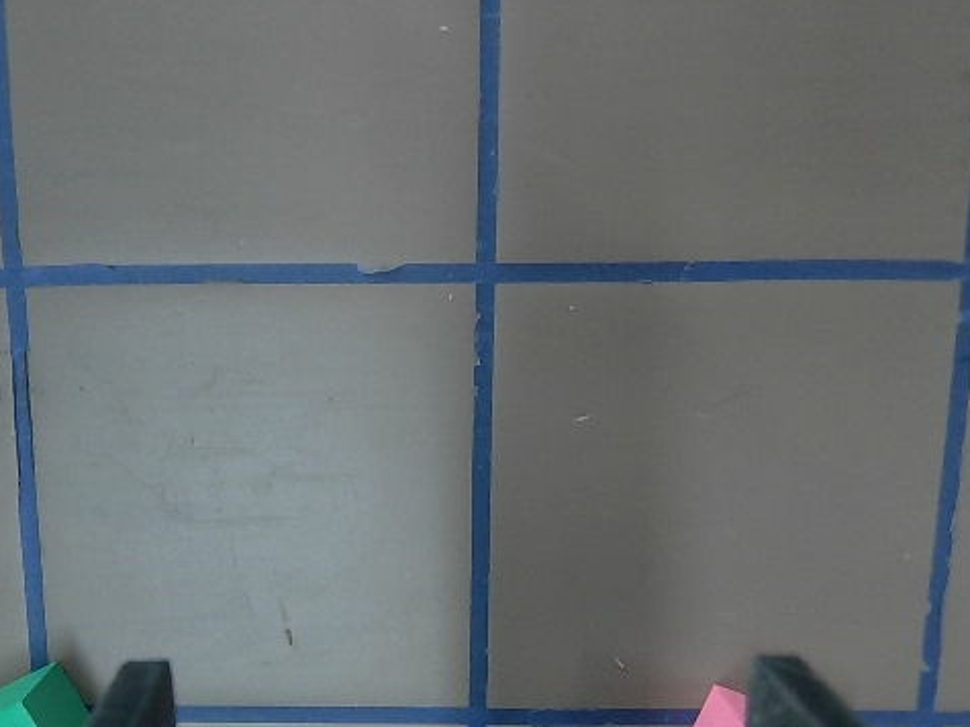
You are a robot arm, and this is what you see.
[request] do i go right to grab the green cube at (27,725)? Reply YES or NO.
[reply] NO.
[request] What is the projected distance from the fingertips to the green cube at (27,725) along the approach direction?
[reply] ~0.284 metres.
